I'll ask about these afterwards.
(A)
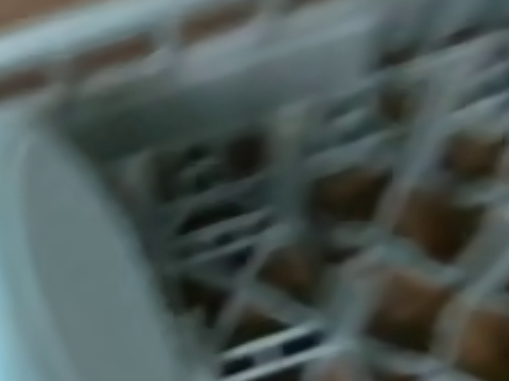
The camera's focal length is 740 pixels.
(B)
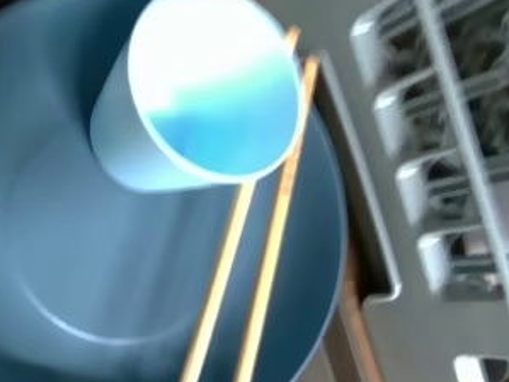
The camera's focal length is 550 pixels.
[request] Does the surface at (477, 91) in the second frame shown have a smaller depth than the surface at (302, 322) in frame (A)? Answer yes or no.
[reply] No.
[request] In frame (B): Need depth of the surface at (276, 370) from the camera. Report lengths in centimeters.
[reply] 25.6 cm.
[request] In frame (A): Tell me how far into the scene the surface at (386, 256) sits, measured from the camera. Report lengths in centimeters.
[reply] 29.3 cm.
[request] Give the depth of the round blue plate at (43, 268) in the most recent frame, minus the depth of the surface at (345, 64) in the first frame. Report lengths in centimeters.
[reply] -6.1 cm.
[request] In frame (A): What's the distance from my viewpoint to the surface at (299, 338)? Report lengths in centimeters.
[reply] 28.1 cm.
